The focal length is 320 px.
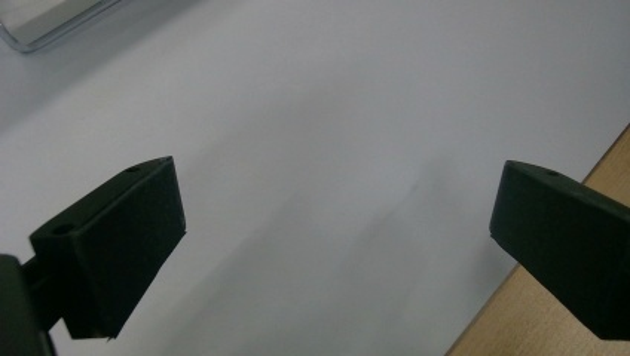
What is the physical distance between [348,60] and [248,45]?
0.055 meters

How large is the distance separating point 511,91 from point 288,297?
0.135 m

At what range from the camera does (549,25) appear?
0.536 ft

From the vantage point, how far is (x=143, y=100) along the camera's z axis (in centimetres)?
16.2

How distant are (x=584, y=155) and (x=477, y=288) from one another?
0.075 m

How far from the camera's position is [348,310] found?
114 mm

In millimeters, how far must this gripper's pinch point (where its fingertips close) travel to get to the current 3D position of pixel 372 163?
31

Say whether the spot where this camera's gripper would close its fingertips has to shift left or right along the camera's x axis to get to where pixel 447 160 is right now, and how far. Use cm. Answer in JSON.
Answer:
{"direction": "right", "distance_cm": 4.6}

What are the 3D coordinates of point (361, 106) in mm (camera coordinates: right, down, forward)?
(22, -34, 151)

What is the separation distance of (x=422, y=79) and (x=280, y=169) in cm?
8.1

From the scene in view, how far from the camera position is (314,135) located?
14.6cm

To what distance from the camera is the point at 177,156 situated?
0.147m

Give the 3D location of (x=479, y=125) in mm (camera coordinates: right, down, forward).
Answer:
(73, -23, 142)

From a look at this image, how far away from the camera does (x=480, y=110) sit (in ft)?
0.476

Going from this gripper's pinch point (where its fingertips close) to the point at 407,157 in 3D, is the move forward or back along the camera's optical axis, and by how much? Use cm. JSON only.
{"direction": "forward", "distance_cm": 2.6}

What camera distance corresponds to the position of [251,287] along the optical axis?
0.120m

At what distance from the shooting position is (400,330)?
110 mm

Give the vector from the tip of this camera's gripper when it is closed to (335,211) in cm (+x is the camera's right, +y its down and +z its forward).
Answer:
(-0.2, 1.1, 1.8)

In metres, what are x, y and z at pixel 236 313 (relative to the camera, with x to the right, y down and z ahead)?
(-0.028, 0.049, 0.116)

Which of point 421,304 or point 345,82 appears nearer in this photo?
point 421,304

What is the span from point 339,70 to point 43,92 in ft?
0.514

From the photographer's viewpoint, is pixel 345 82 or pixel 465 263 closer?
pixel 465 263

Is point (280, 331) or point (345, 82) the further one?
point (345, 82)

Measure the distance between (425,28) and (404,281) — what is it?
12.9cm

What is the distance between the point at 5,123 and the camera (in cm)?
16.3
